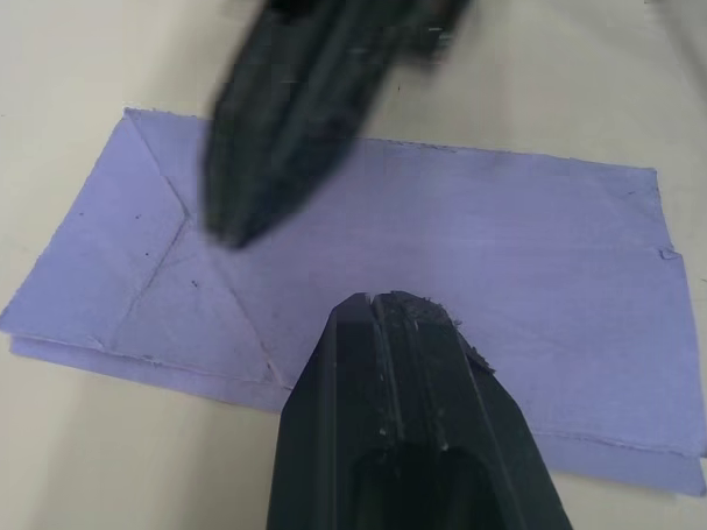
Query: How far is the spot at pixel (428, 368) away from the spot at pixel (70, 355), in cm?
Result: 8 centimeters
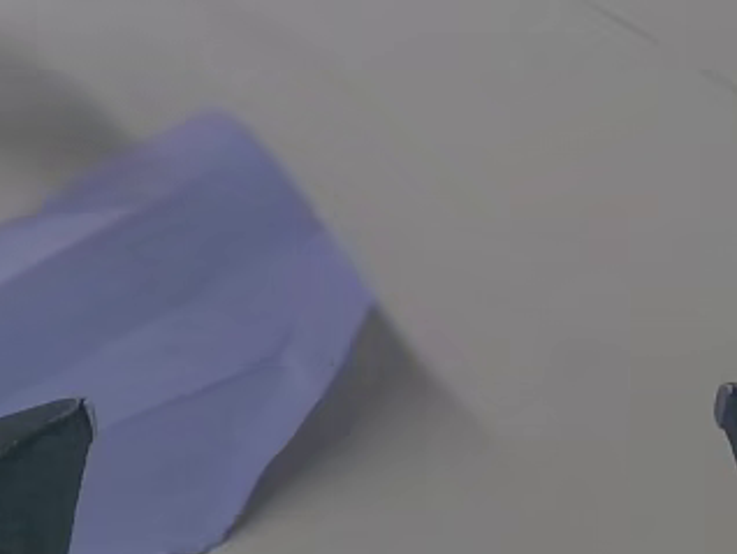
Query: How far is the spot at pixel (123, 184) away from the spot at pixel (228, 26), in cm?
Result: 7 centimeters
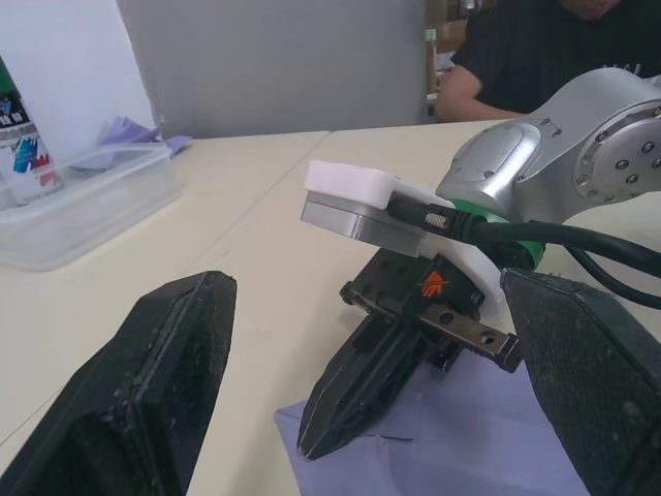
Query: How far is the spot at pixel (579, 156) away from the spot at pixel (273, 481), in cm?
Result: 20 centimeters
